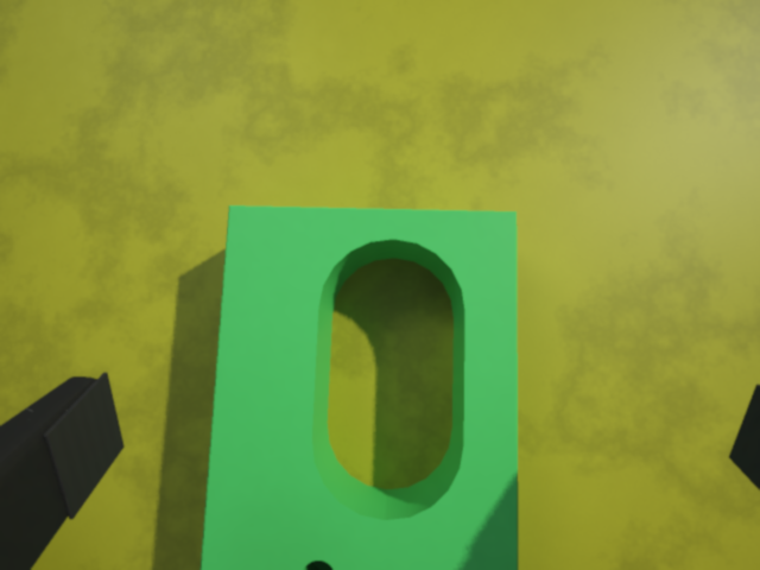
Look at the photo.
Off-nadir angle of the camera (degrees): 8
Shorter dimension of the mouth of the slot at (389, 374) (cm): 3.7
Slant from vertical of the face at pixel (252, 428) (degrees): 90
